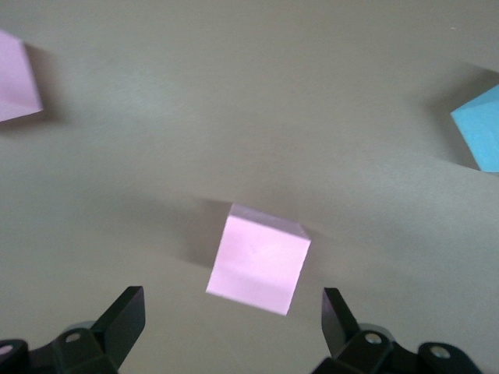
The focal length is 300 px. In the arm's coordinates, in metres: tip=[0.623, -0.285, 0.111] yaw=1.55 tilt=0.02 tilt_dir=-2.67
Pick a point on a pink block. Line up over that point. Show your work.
Pink block: pixel (263, 247)
Where the gripper would land: (238, 270)
Offset right in the picture ≈ 0.019 m
Offset up in the picture ≈ 0.017 m
Picture right, in the arm's axes = (cos(yaw), sin(yaw)) = (cos(1.55), sin(1.55)) = (0.021, 1.000)
Picture up, in the arm's axes = (-sin(yaw), cos(yaw)) = (-1.000, 0.021)
Move = offset right × picture right + offset up × picture up = 0.019 × (0.021, 1.000) + 0.017 × (-1.000, 0.021) = (-0.017, 0.019) m
Goal = tip + move = (0.623, -0.285) + (-0.017, 0.019) = (0.606, -0.266) m
Distance to move = √((-0.017)² + 0.019²) = 0.025 m
Lined up before the move (within 0.02 m)? 0.025 ≥ 0.02, so no
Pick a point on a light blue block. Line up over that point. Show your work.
Light blue block: pixel (475, 118)
Where the gripper would land: (238, 270)
Offset right in the picture ≈ 0.191 m
Offset up in the picture ≈ 0.111 m
Picture right, in the arm's axes = (cos(yaw), sin(yaw)) = (cos(1.55), sin(1.55)) = (0.021, 1.000)
Picture up, in the arm's axes = (-sin(yaw), cos(yaw)) = (-1.000, 0.021)
Move = offset right × picture right + offset up × picture up = 0.191 × (0.021, 1.000) + 0.111 × (-1.000, 0.021) = (-0.107, 0.193) m
Goal = tip + move = (0.623, -0.285) + (-0.107, 0.193) = (0.516, -0.092) m
Distance to move = √((-0.107)² + 0.193²) = 0.221 m
Lined up before the move (within 0.02 m)? 0.221 ≥ 0.02, so no
